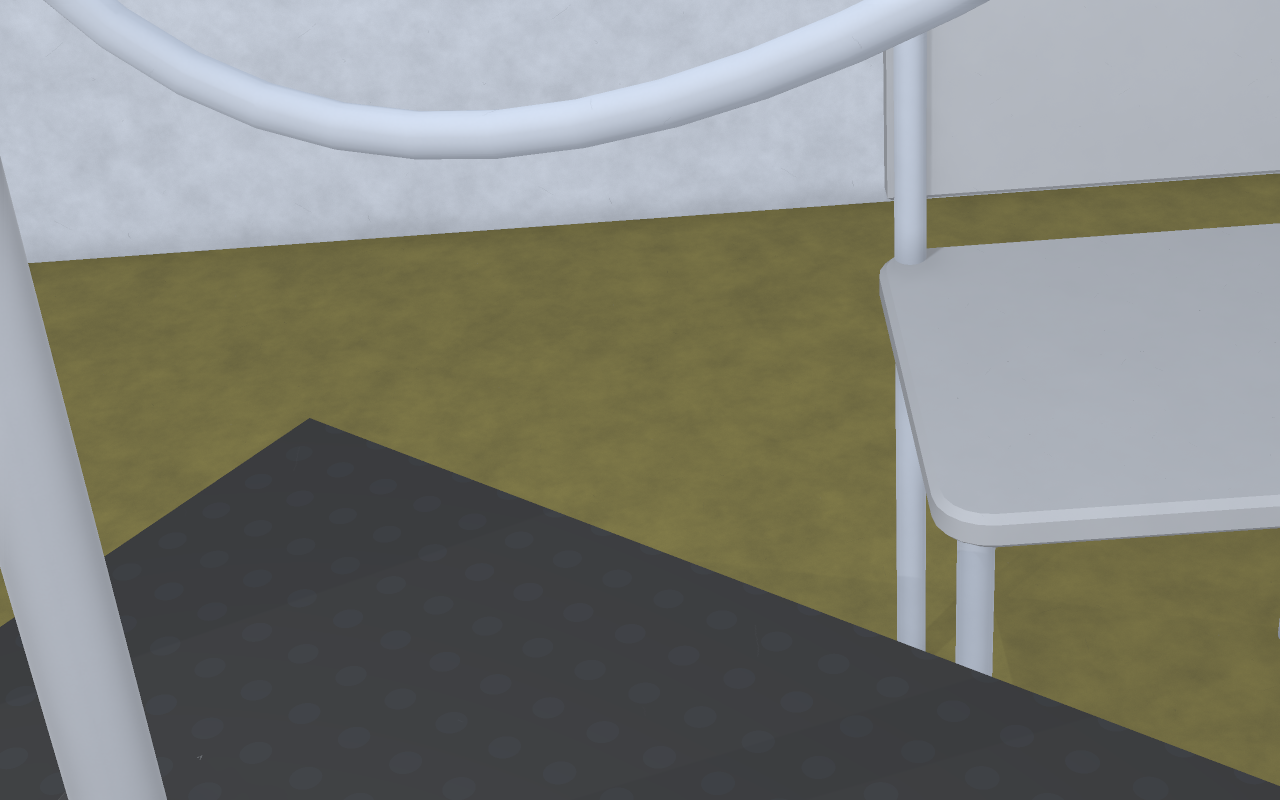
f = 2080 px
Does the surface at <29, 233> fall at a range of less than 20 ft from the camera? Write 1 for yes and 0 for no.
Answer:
1
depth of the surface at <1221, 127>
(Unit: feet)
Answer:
5.8 ft
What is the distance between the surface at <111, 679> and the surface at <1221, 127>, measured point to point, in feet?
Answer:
4.6 ft
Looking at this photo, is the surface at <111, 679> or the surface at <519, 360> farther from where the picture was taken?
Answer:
the surface at <519, 360>
